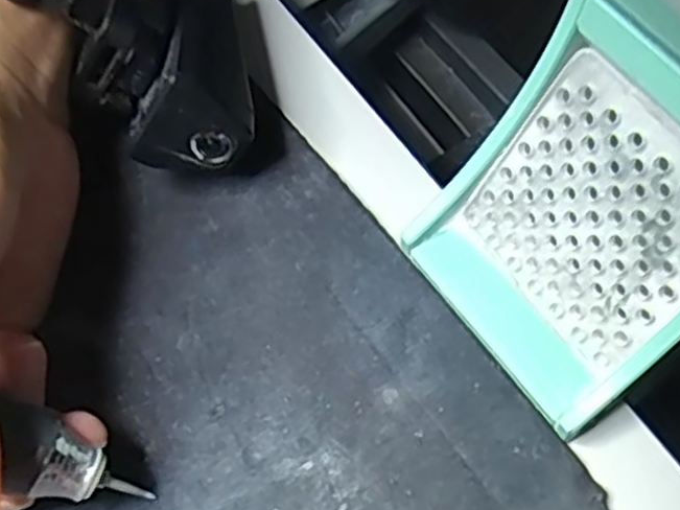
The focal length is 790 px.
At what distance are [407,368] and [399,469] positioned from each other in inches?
1.12

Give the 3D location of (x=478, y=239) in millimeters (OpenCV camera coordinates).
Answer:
(41, -4, 229)

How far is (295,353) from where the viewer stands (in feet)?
0.742

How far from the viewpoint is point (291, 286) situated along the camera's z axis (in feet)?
0.773

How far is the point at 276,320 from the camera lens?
231 mm

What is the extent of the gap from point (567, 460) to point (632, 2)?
11.7 centimetres

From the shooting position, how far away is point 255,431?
0.219 meters

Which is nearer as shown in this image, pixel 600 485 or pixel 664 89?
pixel 664 89

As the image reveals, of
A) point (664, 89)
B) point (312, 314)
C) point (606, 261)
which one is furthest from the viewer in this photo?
point (312, 314)

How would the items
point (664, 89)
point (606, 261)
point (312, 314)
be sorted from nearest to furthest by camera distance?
point (664, 89), point (606, 261), point (312, 314)

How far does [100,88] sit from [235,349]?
0.084m

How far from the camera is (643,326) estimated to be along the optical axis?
197 mm

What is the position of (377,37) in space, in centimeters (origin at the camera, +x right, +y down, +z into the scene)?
(1.9, -10.5, 38.4)

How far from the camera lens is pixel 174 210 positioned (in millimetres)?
251

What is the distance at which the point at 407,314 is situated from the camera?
0.748 feet

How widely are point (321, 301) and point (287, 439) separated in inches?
1.62

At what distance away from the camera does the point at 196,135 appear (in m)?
0.228

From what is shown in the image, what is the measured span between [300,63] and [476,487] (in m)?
0.162

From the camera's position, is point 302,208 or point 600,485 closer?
point 600,485

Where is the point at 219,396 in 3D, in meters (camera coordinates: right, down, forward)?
(-0.034, 0.040, 0.224)

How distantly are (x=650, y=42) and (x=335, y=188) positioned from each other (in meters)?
0.105

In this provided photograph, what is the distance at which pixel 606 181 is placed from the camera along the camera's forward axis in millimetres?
198
